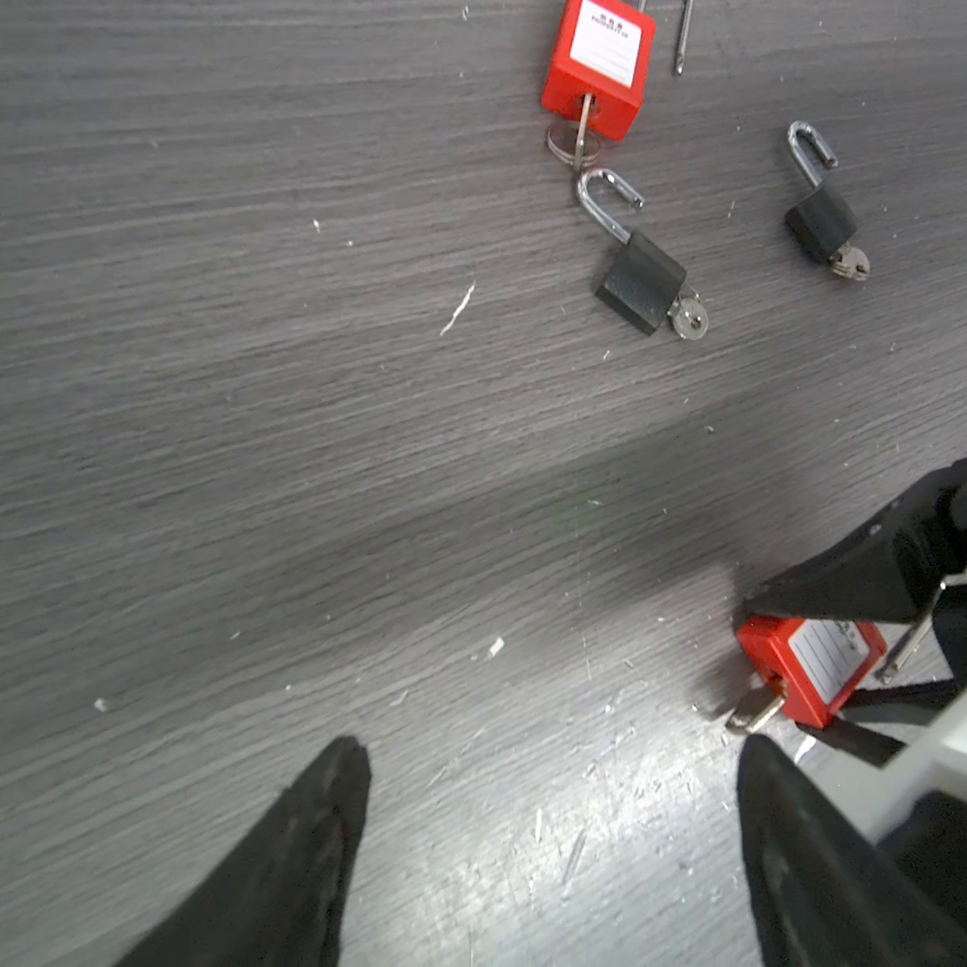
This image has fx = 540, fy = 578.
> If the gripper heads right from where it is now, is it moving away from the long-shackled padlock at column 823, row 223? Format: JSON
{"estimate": false}
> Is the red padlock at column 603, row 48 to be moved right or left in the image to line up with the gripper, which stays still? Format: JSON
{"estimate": "left"}
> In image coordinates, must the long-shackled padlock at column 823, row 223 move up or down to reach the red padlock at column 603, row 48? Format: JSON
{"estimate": "up"}
